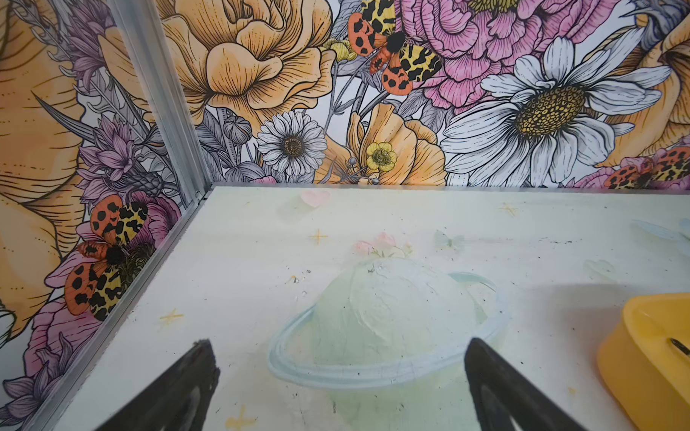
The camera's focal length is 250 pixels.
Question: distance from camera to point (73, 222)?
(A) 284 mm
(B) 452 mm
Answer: (A)

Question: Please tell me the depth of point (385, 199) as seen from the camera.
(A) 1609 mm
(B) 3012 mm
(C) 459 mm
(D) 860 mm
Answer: (C)

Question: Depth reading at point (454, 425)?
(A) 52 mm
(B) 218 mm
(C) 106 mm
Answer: (B)

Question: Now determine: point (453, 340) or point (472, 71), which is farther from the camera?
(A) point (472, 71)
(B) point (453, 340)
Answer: (A)

